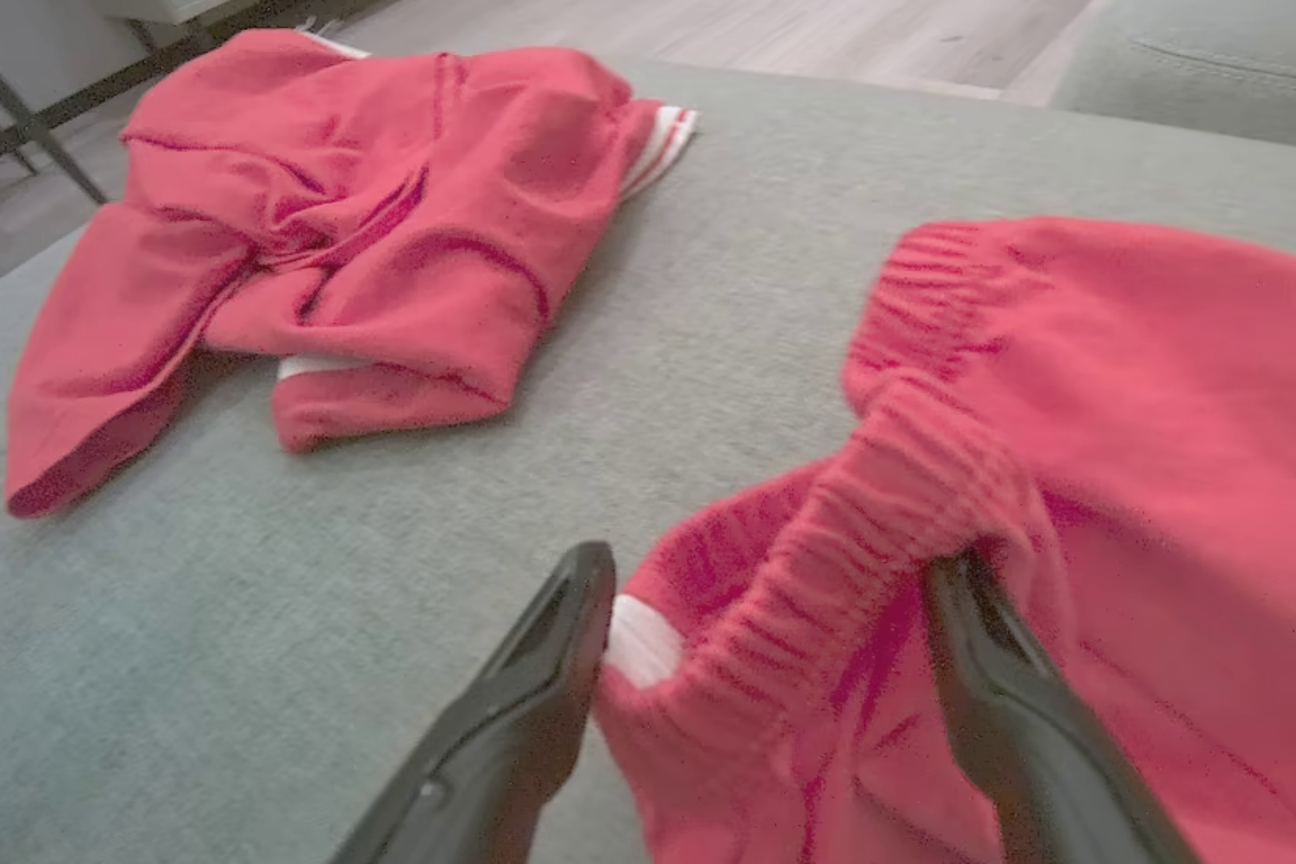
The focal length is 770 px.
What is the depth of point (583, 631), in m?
0.093
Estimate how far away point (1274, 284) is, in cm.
11.5
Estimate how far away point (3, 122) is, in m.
1.461
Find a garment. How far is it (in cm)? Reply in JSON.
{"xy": [348, 215], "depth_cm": 23.4}
